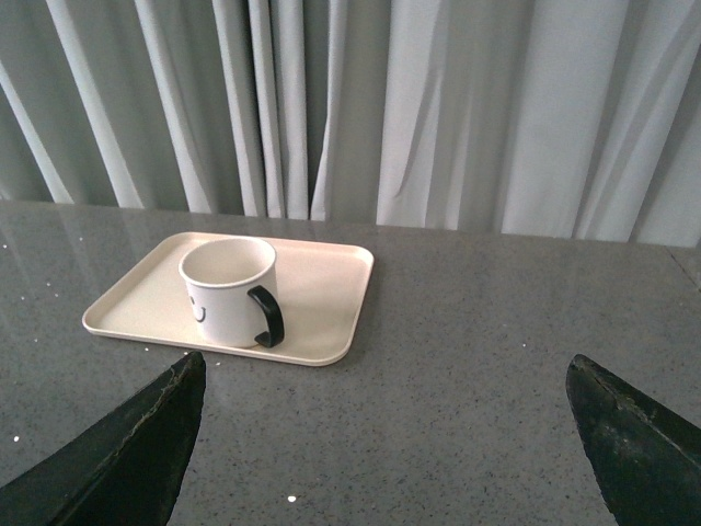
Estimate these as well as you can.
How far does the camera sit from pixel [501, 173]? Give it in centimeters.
~62.0 centimeters
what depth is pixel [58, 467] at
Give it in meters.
~0.064 meters
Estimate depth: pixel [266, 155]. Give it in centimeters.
~64.5 centimeters
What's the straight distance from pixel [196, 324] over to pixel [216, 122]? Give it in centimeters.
~34.2 centimeters
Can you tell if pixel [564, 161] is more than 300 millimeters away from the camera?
yes
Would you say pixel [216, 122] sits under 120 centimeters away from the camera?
yes
